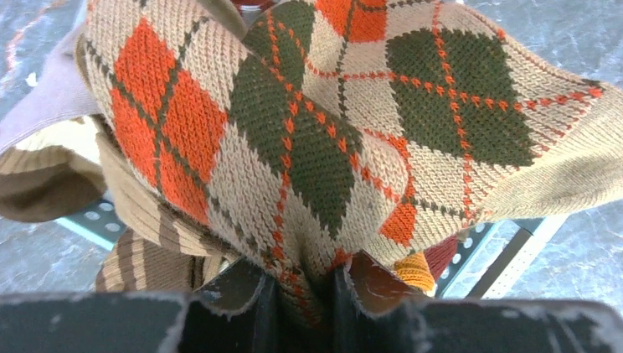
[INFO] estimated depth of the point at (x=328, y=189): 0.092 metres
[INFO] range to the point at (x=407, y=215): 0.105 metres
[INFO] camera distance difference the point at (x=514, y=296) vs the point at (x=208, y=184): 0.236 metres
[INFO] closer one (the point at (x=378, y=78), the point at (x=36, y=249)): the point at (x=378, y=78)
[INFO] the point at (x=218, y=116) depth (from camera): 0.092 metres
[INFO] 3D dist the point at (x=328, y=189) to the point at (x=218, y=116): 0.033 metres
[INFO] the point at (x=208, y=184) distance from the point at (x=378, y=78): 0.063 metres
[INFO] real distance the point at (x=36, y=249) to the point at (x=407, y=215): 0.351 metres
